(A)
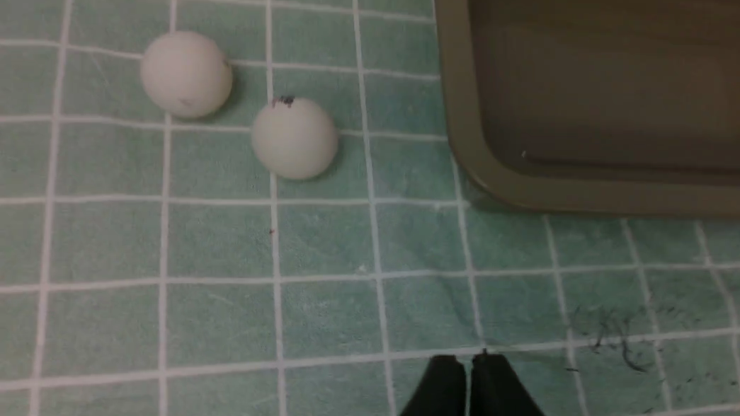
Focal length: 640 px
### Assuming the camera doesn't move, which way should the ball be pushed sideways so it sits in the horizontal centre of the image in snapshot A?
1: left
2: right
2

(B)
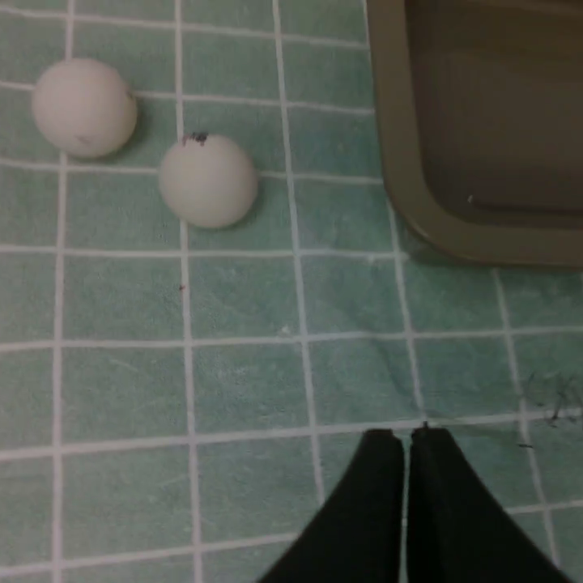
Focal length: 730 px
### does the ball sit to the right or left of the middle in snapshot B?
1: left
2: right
1

